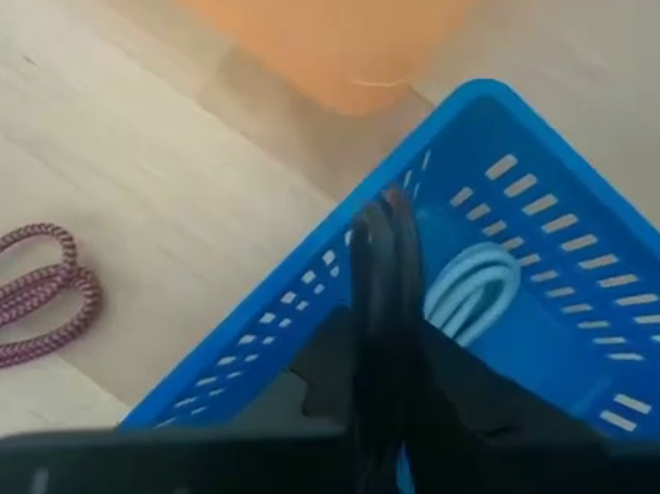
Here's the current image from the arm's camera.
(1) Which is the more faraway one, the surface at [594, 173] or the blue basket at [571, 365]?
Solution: blue basket at [571, 365]
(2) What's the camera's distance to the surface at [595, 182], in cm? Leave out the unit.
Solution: 11.2
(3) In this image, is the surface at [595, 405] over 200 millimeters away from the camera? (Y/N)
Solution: N
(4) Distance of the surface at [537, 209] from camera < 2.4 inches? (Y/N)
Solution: N
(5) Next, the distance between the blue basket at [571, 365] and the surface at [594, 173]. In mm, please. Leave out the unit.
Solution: 73
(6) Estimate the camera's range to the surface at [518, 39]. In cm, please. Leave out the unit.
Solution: 17.4
